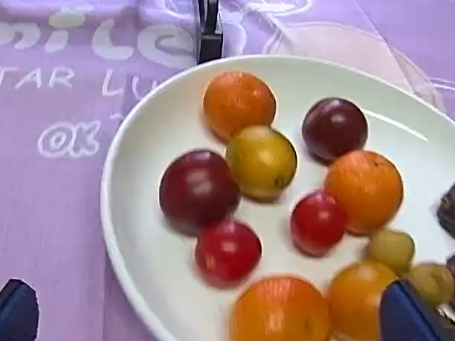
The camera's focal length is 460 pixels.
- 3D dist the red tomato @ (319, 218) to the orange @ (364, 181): 1.4 inches
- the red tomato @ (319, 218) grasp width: 1.1 inches
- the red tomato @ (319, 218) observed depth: 8.5 inches
